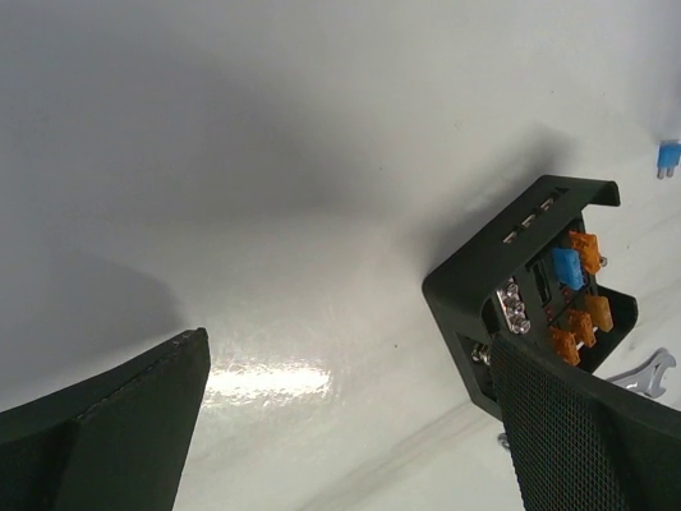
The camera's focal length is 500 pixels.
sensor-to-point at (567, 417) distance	95 millimetres.
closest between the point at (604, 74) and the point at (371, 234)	The point at (371, 234).
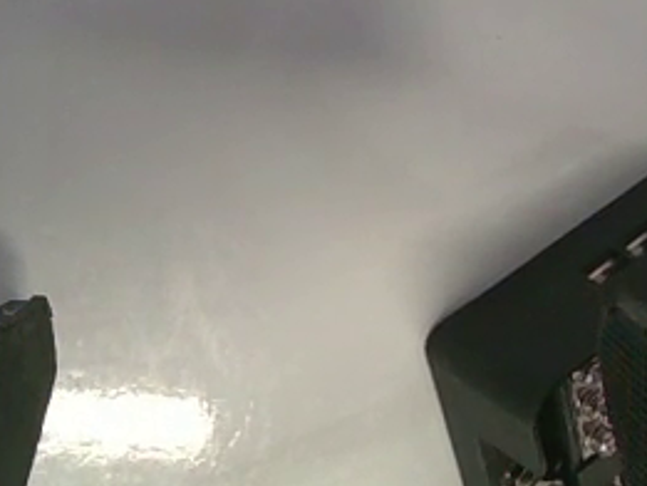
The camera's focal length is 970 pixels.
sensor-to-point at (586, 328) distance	197 millimetres.
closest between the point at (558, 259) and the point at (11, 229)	The point at (11, 229).
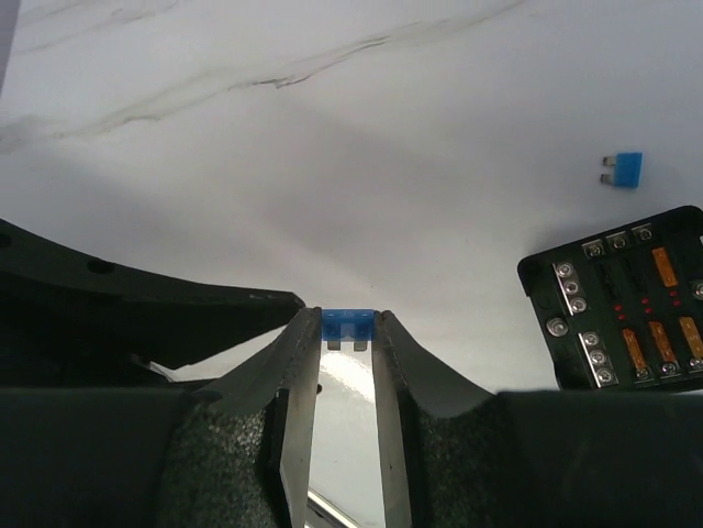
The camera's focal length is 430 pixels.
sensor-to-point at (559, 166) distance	254 millimetres.
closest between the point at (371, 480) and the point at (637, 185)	The point at (637, 185).
